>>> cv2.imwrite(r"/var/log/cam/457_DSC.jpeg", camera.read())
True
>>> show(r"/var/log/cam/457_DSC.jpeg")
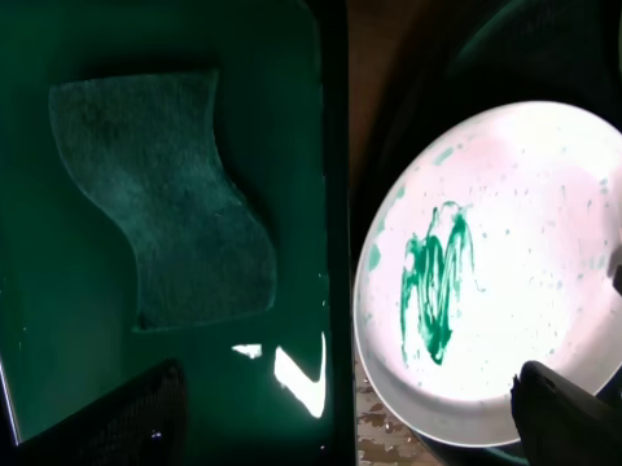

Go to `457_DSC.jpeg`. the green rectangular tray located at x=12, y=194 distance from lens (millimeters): 215
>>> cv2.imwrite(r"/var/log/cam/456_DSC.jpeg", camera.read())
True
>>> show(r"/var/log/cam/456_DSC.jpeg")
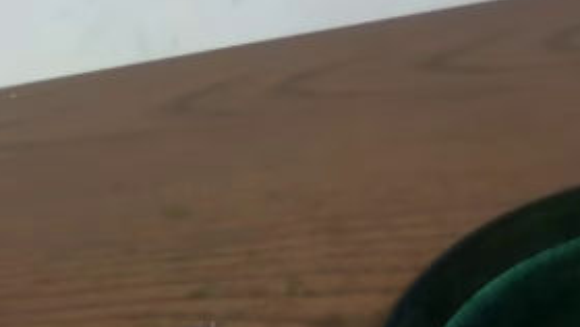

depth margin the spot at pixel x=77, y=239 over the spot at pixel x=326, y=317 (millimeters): 71
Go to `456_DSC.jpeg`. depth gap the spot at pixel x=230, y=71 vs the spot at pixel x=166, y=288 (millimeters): 220
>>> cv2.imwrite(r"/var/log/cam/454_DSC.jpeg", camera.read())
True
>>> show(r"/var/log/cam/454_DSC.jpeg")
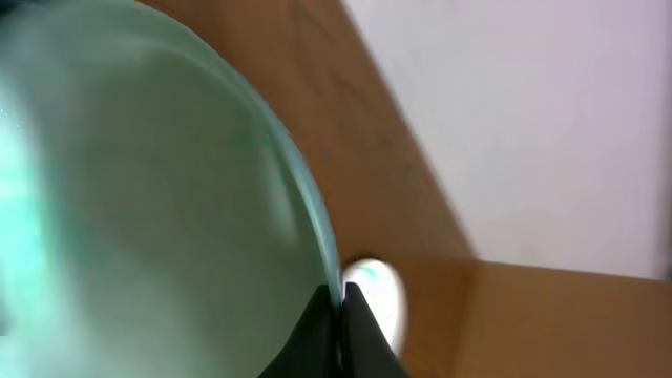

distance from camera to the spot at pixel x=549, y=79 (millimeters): 482
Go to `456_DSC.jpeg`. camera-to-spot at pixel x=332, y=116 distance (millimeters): 491
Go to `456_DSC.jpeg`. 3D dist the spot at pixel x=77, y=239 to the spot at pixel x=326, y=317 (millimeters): 166
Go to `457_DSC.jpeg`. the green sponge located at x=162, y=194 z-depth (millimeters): 196
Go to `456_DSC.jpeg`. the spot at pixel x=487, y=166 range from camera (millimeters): 420
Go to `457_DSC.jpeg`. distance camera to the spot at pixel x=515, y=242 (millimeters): 229
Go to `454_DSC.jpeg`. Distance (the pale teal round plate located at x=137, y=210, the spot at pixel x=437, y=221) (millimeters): 751
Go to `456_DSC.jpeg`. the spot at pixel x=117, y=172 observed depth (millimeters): 462
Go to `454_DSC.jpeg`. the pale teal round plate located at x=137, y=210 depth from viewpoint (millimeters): 120
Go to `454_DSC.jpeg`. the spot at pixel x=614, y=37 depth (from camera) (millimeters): 415
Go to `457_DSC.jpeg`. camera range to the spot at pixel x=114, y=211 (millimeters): 197
